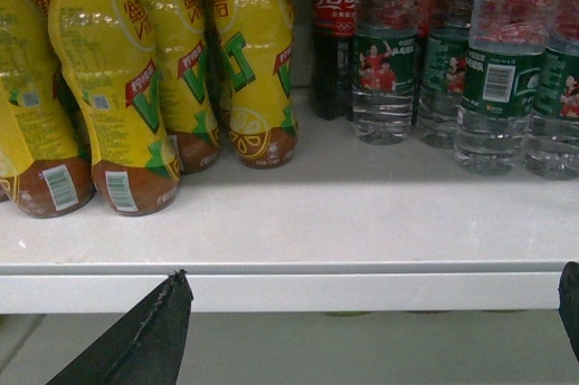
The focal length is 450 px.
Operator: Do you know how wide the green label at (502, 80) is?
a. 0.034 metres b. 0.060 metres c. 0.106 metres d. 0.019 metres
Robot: b
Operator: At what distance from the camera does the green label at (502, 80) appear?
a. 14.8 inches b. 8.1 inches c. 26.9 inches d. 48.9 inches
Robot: a
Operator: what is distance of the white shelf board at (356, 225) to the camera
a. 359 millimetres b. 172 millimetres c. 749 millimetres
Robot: a
